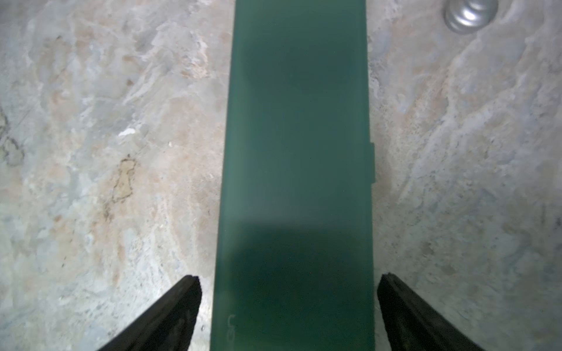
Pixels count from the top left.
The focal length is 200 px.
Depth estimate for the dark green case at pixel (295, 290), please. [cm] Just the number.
8.7

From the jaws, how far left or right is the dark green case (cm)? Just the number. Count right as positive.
0.4

